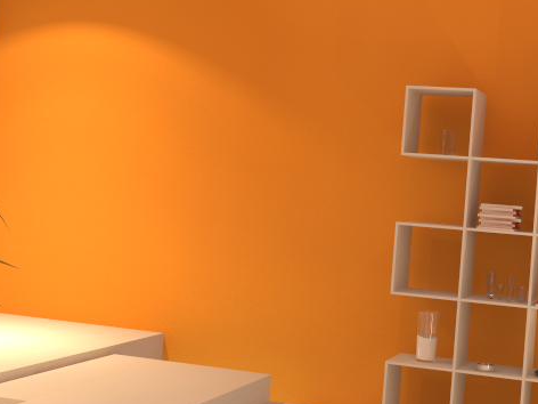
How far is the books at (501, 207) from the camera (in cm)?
579.2
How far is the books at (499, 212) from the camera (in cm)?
580.5
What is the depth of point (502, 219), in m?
5.784
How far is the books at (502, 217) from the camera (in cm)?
579.2
